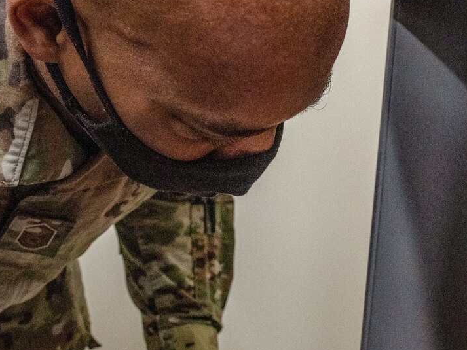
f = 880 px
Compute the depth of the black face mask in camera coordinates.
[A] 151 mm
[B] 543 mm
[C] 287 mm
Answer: B
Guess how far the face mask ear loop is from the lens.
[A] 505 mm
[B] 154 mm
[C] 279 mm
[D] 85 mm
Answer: A
